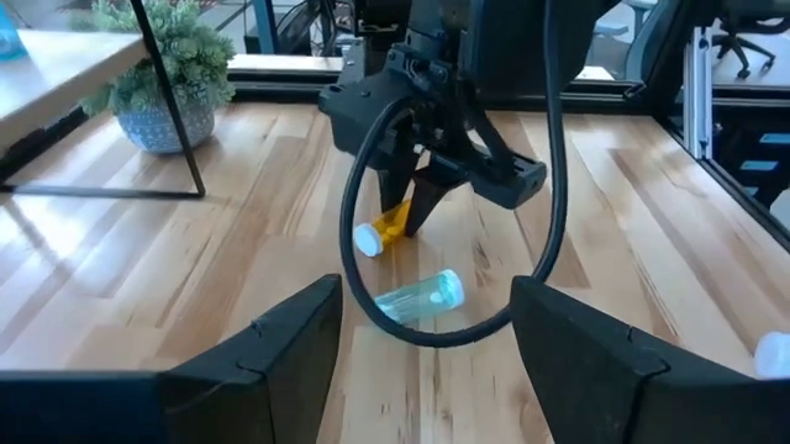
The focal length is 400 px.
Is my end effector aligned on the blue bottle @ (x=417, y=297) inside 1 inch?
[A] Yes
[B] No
B
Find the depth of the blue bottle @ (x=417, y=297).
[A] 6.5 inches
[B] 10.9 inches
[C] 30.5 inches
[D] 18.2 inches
B
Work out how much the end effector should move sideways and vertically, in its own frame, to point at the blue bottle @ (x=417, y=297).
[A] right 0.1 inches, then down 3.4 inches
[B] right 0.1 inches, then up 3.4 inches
A
